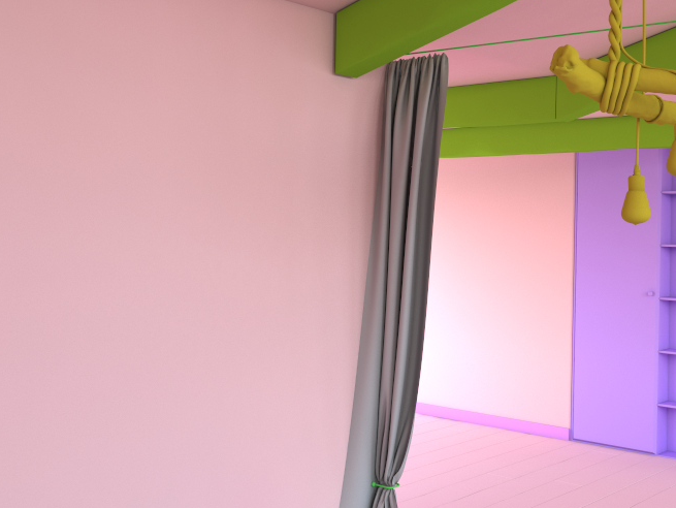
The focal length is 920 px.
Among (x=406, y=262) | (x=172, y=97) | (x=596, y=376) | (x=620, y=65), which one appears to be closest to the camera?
(x=620, y=65)

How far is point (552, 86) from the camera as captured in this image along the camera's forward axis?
563cm

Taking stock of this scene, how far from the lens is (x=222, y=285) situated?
3698 mm

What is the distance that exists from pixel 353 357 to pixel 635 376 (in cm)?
473

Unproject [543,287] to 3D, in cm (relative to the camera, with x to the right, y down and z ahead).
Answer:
(199, 32, 886)

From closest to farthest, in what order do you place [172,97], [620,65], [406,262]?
[620,65], [172,97], [406,262]

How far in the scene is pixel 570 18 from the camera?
4701 millimetres

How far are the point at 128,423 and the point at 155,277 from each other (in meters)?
0.55

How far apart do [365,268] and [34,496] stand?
1.85 meters

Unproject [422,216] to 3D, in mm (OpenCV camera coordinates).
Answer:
(398, -178, 4298)

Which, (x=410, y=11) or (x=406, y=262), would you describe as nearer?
(x=410, y=11)

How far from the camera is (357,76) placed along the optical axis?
421 cm

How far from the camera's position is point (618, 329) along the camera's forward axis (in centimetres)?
832

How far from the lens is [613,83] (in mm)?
2980

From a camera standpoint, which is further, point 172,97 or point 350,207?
point 350,207

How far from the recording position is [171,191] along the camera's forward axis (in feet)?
11.5

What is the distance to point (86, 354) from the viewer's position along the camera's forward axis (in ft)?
10.6

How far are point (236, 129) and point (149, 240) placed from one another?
619 mm

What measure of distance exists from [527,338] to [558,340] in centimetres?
34

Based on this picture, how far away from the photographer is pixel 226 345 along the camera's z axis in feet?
12.2

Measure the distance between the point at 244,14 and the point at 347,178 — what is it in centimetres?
91

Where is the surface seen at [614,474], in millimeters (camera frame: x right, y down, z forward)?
(2257, 1797, 7479)

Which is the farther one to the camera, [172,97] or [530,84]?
[530,84]
